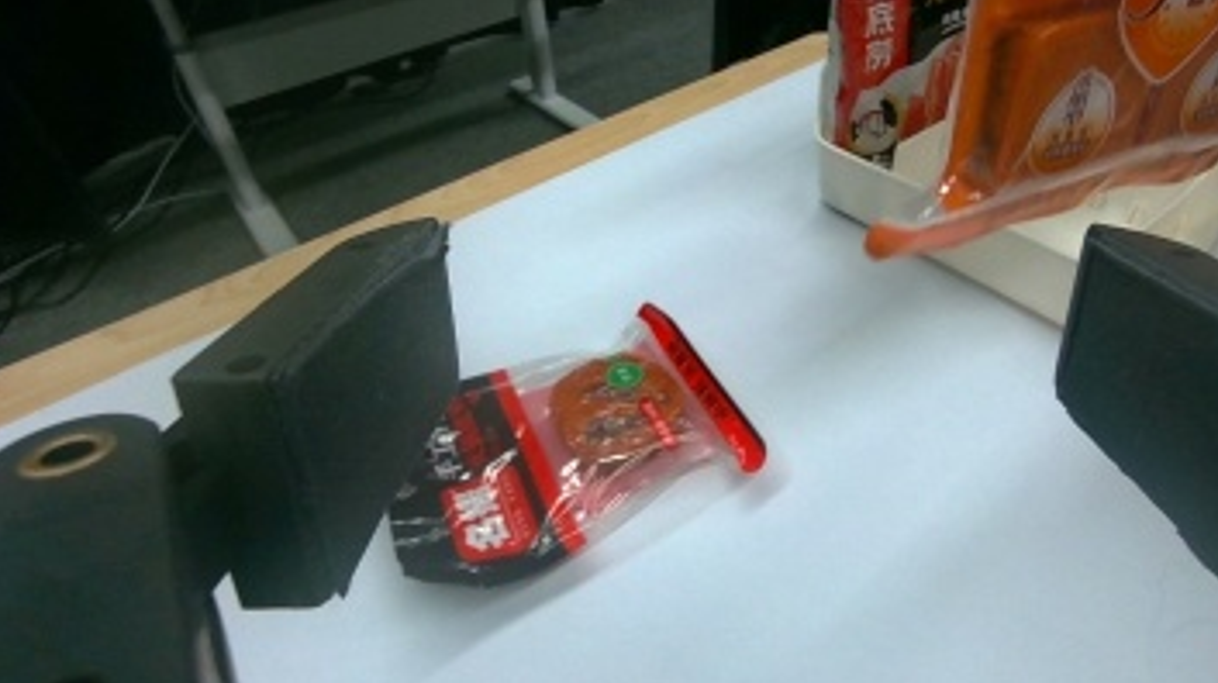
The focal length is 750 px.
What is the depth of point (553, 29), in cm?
239.2
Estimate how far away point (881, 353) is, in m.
0.388
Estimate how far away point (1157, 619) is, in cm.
28.0
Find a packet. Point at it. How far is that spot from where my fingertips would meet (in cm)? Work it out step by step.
Where the fingertips would meet: at (743, 258), depth: about 10.8 cm
Packet: at (571, 432), depth: about 32.5 cm
Ahead = object depth - fingertip depth = 32.5 - 10.8 = 21.7 cm
Right of the fingertips: about -6.5 cm
Down from the fingertips: about 6.6 cm
Straight-line distance = sqrt(ahead^2 + right^2 + down^2) = sqrt(21.7^2 + (-6.5)^2 + 6.6^2) = 23.6 cm
